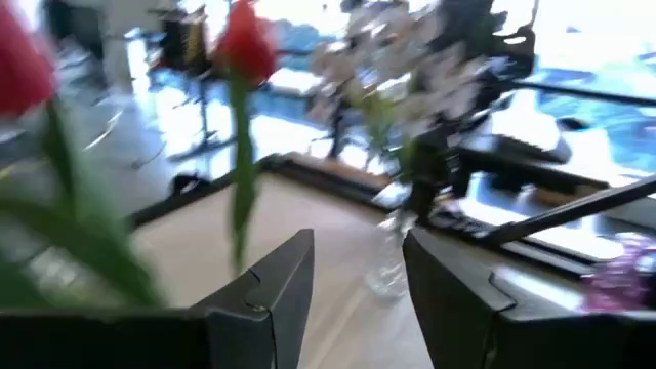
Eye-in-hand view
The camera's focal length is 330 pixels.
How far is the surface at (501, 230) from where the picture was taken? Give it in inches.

Approx. 22.1 in.

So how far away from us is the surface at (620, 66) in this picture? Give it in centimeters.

Approx. 214.7 cm.

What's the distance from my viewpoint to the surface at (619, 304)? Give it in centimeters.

Approx. 44.5 cm.

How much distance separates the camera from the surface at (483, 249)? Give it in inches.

Approx. 22.6 in.

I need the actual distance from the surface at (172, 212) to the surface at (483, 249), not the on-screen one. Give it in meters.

Approx. 0.555 m.

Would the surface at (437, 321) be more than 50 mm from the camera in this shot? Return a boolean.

True

